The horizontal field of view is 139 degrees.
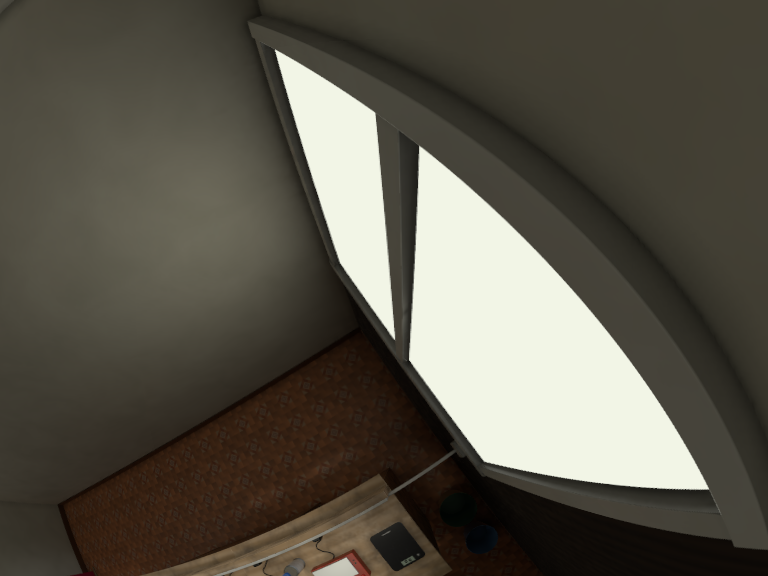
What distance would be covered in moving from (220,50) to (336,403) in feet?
7.59

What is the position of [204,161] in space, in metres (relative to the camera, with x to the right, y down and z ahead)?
(-0.551, -0.388, 0.811)

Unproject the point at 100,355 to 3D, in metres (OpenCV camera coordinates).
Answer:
(-1.317, 0.314, 1.030)

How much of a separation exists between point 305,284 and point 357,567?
4.699 ft

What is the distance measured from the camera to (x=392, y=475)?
1.87 meters

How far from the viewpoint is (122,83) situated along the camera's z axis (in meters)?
0.47

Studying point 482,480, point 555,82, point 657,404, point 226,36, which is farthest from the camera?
point 482,480

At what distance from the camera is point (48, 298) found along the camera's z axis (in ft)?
2.23

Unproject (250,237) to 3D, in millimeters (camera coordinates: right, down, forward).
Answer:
(-530, -201, 1172)

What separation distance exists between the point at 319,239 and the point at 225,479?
84.40 inches

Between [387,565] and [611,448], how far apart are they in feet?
4.31

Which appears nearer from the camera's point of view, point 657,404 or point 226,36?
point 657,404

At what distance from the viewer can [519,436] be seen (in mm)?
600

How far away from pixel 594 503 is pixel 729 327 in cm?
39.2

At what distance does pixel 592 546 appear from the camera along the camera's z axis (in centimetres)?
47.1

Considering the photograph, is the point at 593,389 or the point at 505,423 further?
the point at 505,423

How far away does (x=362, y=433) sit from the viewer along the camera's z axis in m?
2.21

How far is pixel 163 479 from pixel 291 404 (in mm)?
1530

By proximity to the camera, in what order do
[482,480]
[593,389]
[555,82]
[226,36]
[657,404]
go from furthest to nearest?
[482,480], [226,36], [593,389], [657,404], [555,82]

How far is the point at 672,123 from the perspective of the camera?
0.11 m

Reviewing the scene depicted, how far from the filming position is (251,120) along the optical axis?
0.81 meters

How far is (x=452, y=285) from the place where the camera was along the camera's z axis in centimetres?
52.2

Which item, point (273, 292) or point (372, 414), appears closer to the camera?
point (273, 292)
